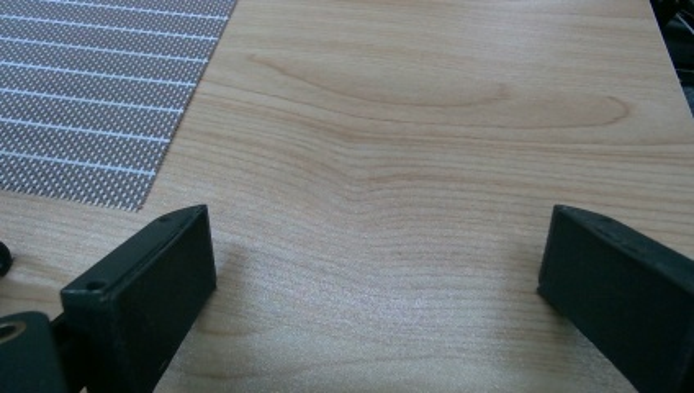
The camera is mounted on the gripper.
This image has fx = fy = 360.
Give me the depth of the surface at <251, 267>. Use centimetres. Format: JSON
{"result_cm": 10.0}
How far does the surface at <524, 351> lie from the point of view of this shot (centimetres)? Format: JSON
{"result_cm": 9.0}
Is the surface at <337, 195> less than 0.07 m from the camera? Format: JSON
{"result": false}
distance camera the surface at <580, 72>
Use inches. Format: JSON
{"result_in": 5.2}
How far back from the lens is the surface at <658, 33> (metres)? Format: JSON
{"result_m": 0.143}
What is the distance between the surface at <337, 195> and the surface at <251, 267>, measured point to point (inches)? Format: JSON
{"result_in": 1.3}
